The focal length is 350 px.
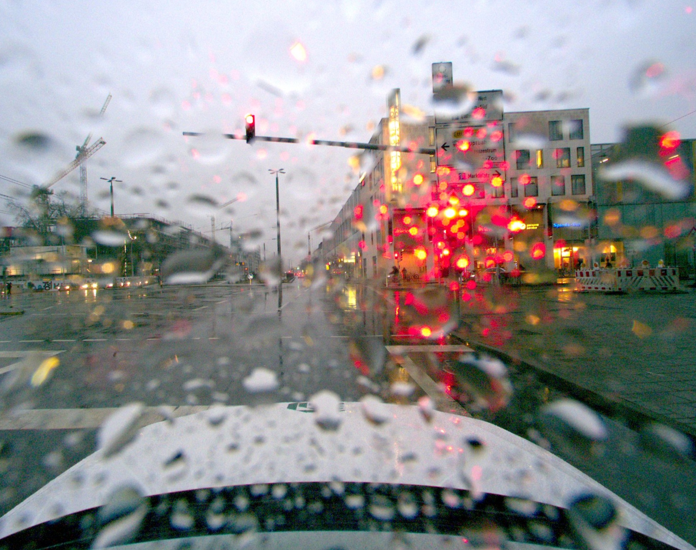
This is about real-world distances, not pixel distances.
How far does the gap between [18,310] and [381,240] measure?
136 feet

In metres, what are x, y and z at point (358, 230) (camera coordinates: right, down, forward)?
(1.43, -7.13, 56.78)

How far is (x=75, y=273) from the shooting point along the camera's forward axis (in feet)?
209

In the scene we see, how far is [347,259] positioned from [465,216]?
19.0m

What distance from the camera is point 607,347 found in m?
6.35

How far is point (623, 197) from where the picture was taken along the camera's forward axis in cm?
5083

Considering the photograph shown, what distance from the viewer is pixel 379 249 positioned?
169ft

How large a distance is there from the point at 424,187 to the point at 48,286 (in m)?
75.0

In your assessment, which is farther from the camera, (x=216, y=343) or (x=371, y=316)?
(x=371, y=316)

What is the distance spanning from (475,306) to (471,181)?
4.78 m

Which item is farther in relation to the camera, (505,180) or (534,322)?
(505,180)

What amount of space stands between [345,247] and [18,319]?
5329 centimetres

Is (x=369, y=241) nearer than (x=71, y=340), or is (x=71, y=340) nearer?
(x=71, y=340)

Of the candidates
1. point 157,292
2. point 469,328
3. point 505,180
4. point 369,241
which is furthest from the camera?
point 369,241

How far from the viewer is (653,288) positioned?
16153mm

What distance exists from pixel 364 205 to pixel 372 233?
285 inches

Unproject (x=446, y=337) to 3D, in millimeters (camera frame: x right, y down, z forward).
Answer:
(2110, 1340, 7940)

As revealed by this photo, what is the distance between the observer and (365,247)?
60.2 m

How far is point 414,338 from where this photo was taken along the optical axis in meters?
7.75

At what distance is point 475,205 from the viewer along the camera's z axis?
4638 centimetres

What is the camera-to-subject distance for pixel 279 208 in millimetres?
45221

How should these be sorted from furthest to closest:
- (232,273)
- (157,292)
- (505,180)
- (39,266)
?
(39,266)
(232,273)
(157,292)
(505,180)

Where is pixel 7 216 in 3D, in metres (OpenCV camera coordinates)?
(-10.86, -1.84, 10.00)
